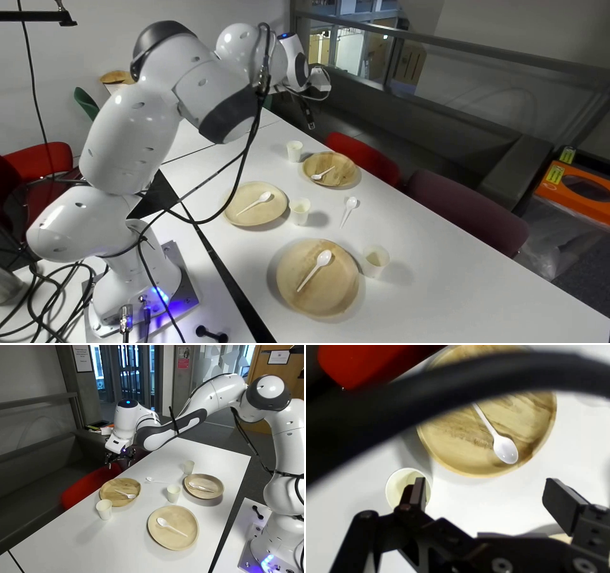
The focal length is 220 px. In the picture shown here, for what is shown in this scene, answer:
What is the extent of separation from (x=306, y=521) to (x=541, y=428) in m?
0.52

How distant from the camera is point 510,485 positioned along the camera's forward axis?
42.7 cm

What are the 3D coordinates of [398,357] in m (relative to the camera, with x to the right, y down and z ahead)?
(-0.144, -0.246, 0.513)

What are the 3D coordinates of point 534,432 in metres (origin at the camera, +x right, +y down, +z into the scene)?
(0.139, -0.049, 0.410)

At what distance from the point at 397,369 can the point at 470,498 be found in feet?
1.22

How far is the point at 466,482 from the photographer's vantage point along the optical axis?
431 mm

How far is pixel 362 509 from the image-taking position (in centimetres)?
44.3

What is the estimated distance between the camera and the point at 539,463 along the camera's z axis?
423 mm

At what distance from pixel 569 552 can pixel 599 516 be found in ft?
0.15

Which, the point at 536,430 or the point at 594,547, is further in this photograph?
the point at 536,430

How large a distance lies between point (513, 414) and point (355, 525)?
1.216ft

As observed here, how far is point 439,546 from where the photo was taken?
0.08 m

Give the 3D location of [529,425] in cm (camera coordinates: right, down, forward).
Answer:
(13.2, -6.3, 41.4)

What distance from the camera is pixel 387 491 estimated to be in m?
0.35

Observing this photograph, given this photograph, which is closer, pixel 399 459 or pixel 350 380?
pixel 399 459

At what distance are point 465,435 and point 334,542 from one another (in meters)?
0.36

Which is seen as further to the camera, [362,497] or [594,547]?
[362,497]

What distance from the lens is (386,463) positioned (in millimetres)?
437

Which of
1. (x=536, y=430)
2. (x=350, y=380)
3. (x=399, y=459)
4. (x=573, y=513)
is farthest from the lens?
(x=350, y=380)

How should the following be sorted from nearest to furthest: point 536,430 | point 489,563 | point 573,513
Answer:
1. point 489,563
2. point 573,513
3. point 536,430

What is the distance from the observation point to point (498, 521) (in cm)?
43.0

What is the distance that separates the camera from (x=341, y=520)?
446 millimetres

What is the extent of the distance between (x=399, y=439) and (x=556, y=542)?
15.32 inches
